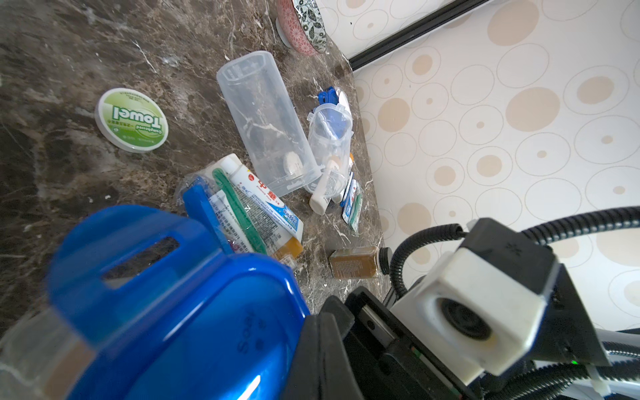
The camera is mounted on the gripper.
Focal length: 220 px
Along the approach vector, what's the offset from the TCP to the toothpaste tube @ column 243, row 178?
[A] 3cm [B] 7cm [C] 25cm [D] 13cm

D

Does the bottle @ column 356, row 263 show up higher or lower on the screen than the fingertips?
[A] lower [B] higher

B

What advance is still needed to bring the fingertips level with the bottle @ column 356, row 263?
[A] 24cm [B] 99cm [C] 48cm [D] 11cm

A

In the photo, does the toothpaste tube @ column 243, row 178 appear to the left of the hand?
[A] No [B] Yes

B

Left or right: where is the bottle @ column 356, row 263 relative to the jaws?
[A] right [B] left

A

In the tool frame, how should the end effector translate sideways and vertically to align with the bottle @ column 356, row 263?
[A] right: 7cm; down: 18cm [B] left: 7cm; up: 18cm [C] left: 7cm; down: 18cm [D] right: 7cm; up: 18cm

A

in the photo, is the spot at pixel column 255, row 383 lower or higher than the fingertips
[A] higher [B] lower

B

